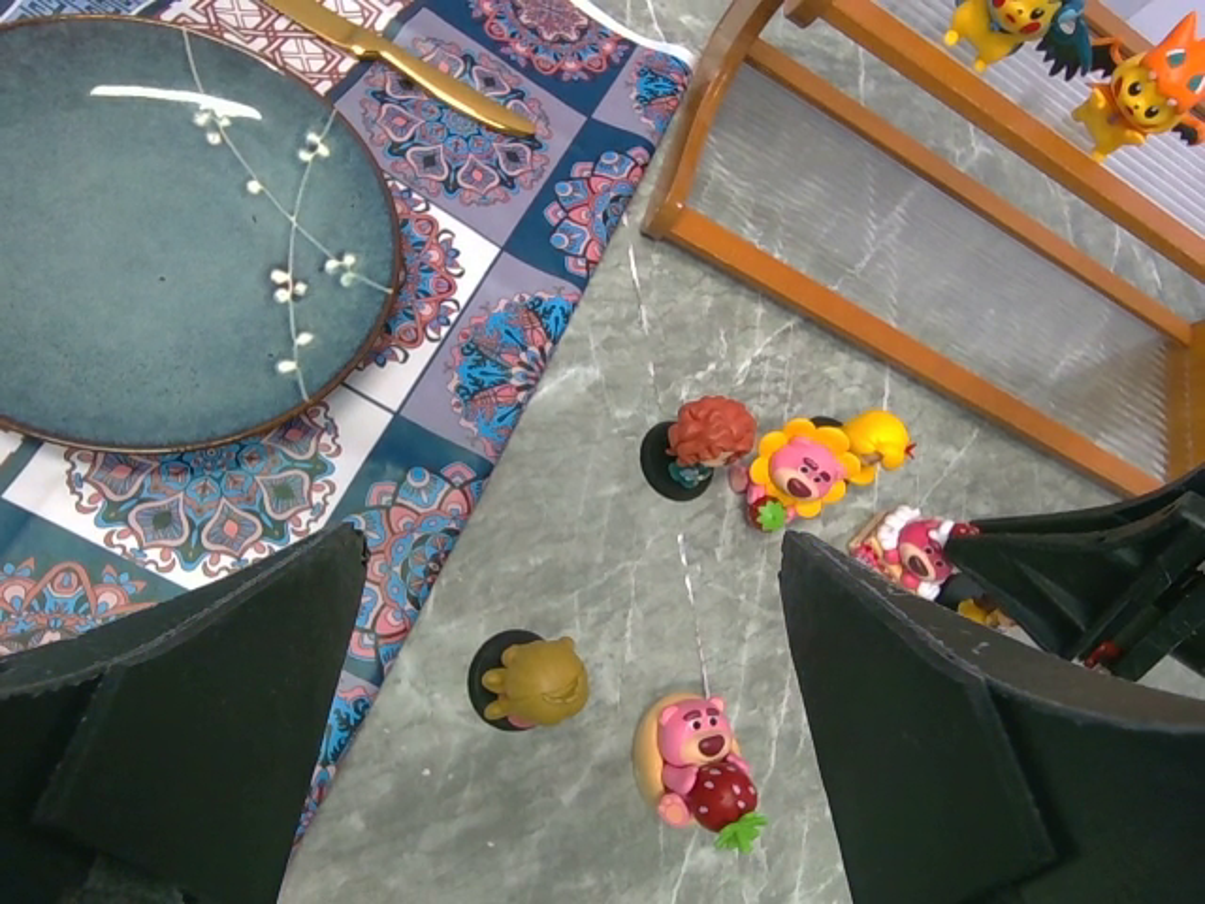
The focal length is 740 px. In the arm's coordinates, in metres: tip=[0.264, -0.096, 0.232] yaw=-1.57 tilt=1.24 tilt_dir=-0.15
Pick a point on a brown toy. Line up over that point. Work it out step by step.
Brown toy: pixel (530, 682)
Spot straight below the gripper: (407, 631)
Offset right in the image ≈ 0.046 m
Offset up in the image ≈ -0.022 m
Image right, in the arm's axes = (cos(yaw), sin(yaw)) = (cos(-1.57), sin(-1.57)) = (0.001, -1.000)
Image up, in the arm's axes = (-sin(yaw), cos(yaw)) = (1.000, 0.001)
Move = offset right · image right + offset up · image up = 0.046 · (0.001, -1.000) + (-0.022) · (1.000, 0.001) = (-0.022, -0.046) m
Goal = tip + move = (0.264, -0.096) + (-0.022, -0.046) = (0.242, -0.142) m
Length of the move = √((-0.022)² + (-0.046)²) = 0.051 m
Already lined up (within 0.02 m)? 0.051 ≥ 0.02, so no
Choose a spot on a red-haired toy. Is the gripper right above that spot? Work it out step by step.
Red-haired toy: pixel (712, 434)
Spot straight below the gripper: (407, 631)
Offset right in the image ≈ 0.135 m
Offset up in the image ≈ 0.100 m
Image right, in the arm's axes = (cos(yaw), sin(yaw)) = (cos(-1.57), sin(-1.57)) = (0.001, -1.000)
Image up, in the arm's axes = (-sin(yaw), cos(yaw)) = (1.000, 0.001)
Move = offset right · image right + offset up · image up = 0.135 · (0.001, -1.000) + 0.100 · (1.000, 0.001) = (0.100, -0.135) m
Goal = tip + move = (0.264, -0.096) + (0.100, -0.135) = (0.364, -0.231) m
Length of the move = √(0.100² + (-0.135)²) = 0.168 m
Lined up (within 0.02 m)? 0.168 ≥ 0.02, so no
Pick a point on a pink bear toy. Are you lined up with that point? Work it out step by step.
Pink bear toy: pixel (697, 735)
Spot straight below the gripper: (407, 631)
Offset right in the image ≈ 0.135 m
Offset up in the image ≈ -0.043 m
Image right, in the arm's axes = (cos(yaw), sin(yaw)) = (cos(-1.57), sin(-1.57)) = (0.001, -1.000)
Image up, in the arm's axes = (-sin(yaw), cos(yaw)) = (1.000, 0.001)
Move = offset right · image right + offset up · image up = 0.135 · (0.001, -1.000) + (-0.043) · (1.000, 0.001) = (-0.043, -0.135) m
Goal = tip + move = (0.264, -0.096) + (-0.043, -0.135) = (0.221, -0.231) m
Length of the move = √((-0.043)² + (-0.135)²) = 0.142 m
Lined up (within 0.02 m)? 0.142 ≥ 0.02, so no
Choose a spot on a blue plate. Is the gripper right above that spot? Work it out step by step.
Blue plate: pixel (174, 319)
Spot straight below the gripper: (407, 631)
Offset right in the image ≈ -0.118 m
Offset up in the image ≈ 0.132 m
Image right, in the arm's axes = (cos(yaw), sin(yaw)) = (cos(-1.57), sin(-1.57)) = (0.001, -1.000)
Image up, in the arm's axes = (-sin(yaw), cos(yaw)) = (1.000, 0.001)
Move = offset right · image right + offset up · image up = -0.118 · (0.001, -1.000) + 0.132 · (1.000, 0.001) = (0.132, 0.118) m
Goal = tip + move = (0.264, -0.096) + (0.132, 0.118) = (0.396, 0.022) m
Length of the move = √(0.132² + 0.118²) = 0.177 m
Lined up (within 0.02 m)? 0.177 ≥ 0.02, so no
